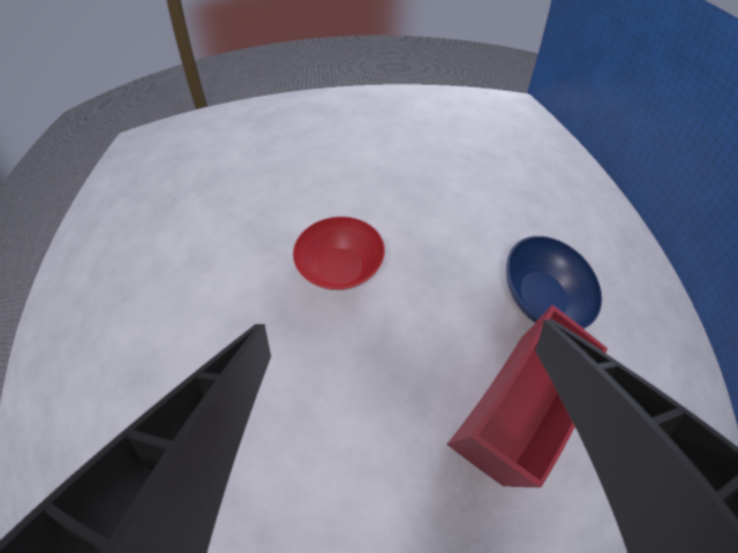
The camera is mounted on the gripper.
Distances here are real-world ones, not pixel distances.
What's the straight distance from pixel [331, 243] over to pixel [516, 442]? 11 inches
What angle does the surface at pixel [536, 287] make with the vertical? 90°
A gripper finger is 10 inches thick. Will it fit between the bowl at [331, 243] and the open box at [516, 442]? no
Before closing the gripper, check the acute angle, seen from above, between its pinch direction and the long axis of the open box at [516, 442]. 48°
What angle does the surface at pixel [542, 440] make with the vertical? 0°
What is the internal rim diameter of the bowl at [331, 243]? 4 inches
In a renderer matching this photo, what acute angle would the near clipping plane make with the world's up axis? 56°
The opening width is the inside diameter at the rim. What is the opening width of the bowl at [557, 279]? 5 inches
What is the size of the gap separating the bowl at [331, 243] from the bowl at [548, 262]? 5 inches
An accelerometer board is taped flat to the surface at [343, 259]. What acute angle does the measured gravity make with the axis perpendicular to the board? 0°
